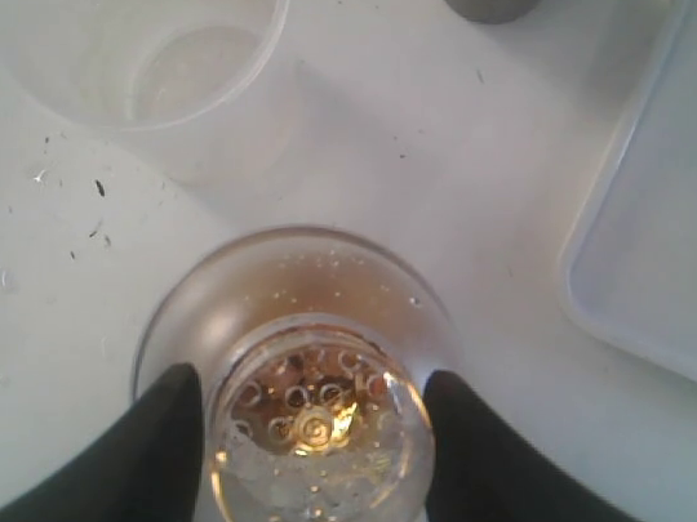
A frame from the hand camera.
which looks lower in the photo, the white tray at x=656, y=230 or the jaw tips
The jaw tips.

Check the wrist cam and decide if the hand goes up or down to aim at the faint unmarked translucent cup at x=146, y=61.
up

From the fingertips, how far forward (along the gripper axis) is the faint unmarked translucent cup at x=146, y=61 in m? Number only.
0.244

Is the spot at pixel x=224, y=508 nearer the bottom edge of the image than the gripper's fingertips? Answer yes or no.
Yes.

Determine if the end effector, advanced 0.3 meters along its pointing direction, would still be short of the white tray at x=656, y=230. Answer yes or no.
No.

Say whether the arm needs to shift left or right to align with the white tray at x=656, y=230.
right

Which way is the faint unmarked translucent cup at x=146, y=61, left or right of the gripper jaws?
left

